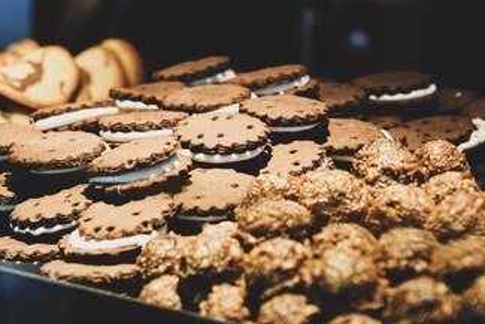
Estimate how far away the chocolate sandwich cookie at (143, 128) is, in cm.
205.3
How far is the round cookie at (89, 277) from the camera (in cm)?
158.2
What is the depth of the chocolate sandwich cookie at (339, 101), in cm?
227.4
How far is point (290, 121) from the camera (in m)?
2.086
